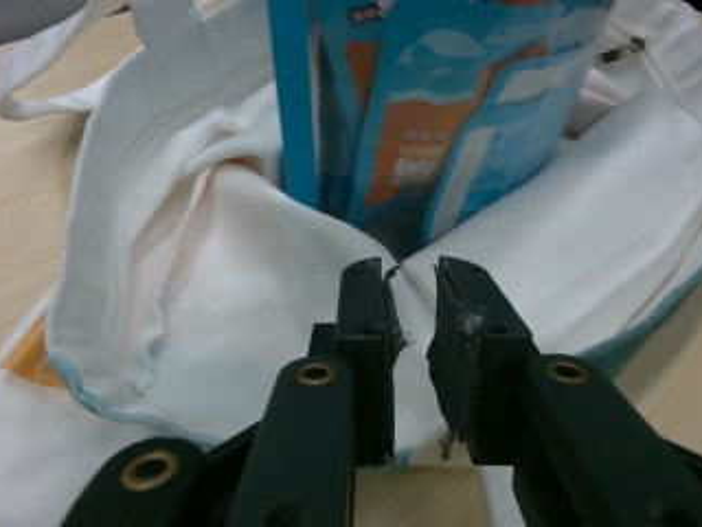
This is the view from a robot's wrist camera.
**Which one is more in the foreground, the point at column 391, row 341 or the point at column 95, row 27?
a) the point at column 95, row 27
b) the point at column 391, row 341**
b

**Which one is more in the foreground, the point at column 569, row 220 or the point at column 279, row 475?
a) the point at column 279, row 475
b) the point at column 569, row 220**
a

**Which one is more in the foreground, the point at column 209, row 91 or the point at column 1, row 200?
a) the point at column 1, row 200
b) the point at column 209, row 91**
b

